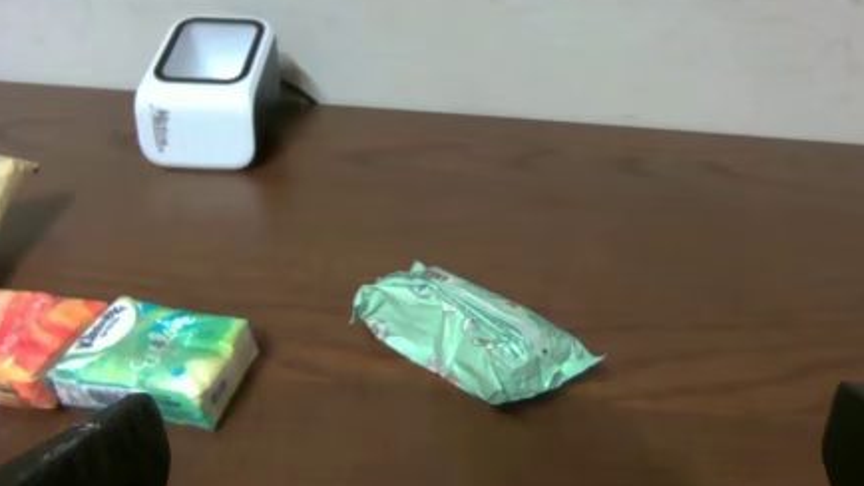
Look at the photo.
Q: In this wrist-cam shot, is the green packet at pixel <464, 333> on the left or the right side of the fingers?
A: For the green packet at pixel <464, 333>, it's left.
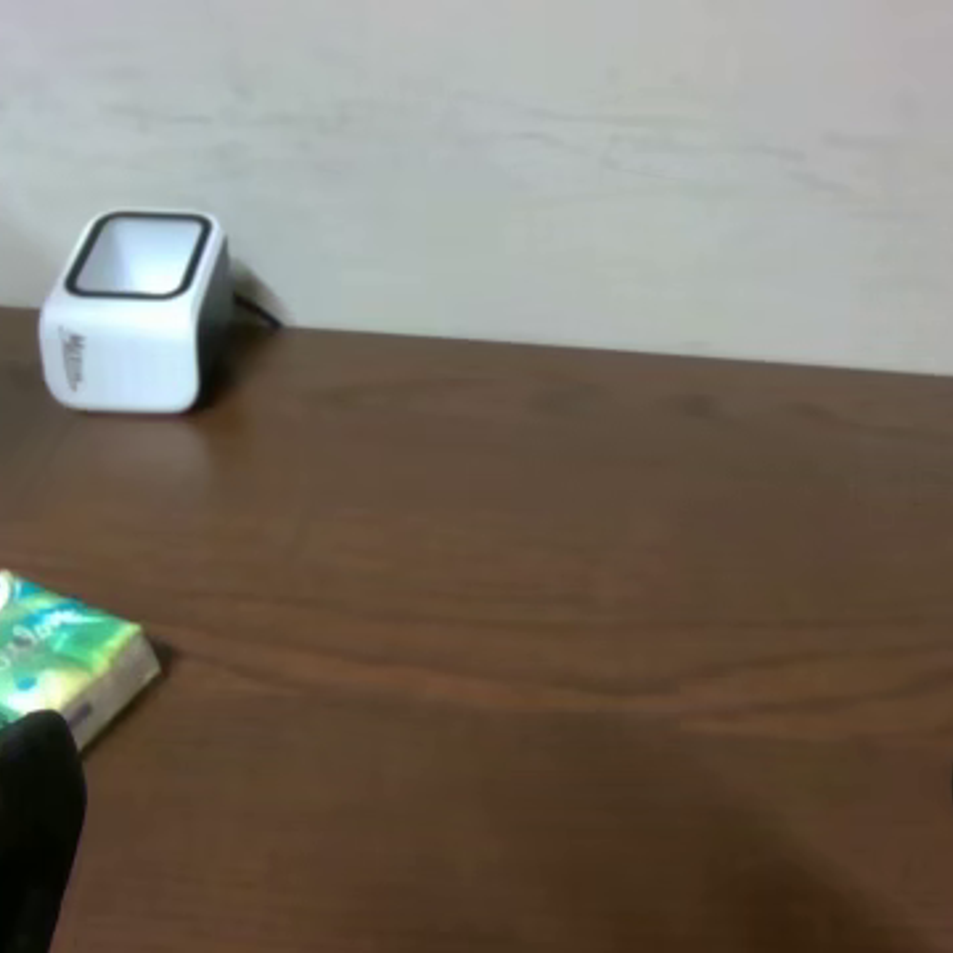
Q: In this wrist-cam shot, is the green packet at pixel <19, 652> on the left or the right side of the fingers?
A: For the green packet at pixel <19, 652>, it's left.
